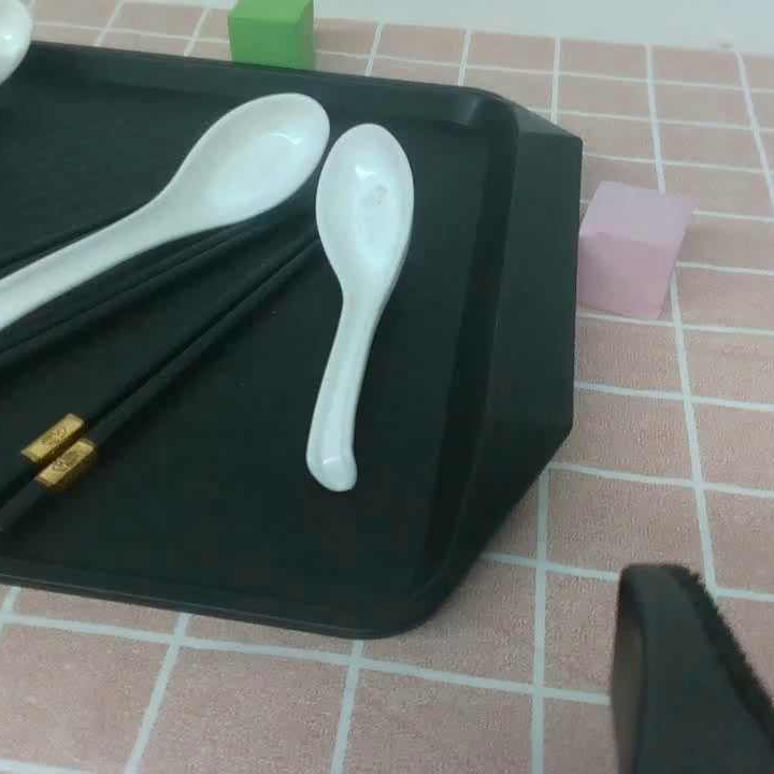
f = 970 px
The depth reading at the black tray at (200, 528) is 30 centimeters.
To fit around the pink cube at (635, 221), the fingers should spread 4 centimeters.
